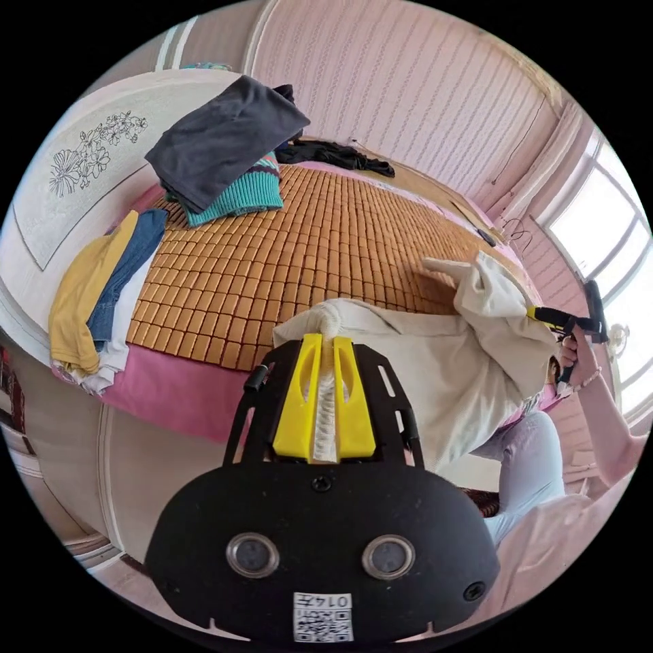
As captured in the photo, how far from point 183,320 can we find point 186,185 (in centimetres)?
31.8

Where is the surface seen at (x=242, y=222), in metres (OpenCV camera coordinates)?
(-0.214, -0.277, 0.405)

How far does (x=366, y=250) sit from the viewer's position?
448mm

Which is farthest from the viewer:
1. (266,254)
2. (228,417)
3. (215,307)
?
(266,254)

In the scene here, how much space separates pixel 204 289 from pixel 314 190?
51.6cm

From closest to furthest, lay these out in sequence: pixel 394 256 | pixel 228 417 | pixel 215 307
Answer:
pixel 228 417 → pixel 215 307 → pixel 394 256

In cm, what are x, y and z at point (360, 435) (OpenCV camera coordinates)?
(1.3, 3.9, 6.6)

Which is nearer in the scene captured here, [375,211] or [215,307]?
[215,307]

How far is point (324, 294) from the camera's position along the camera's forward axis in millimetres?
352

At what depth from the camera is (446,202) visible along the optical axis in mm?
1006

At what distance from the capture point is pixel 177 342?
0.247 meters

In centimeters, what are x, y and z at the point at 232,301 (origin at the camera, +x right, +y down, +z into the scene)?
(-16.2, -5.3, 30.2)

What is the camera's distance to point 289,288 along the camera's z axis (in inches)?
13.28

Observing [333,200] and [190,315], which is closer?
[190,315]

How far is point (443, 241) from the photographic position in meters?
0.629

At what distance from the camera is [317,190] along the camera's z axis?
0.559 metres

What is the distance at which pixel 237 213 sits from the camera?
1.305 ft

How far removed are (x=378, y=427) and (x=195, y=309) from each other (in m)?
0.333

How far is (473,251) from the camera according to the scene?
0.704 meters

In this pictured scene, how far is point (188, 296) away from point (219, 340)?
11.5 centimetres

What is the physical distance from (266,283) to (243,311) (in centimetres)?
7.2

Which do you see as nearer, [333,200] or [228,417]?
[228,417]

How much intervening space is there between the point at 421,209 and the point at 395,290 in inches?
26.16
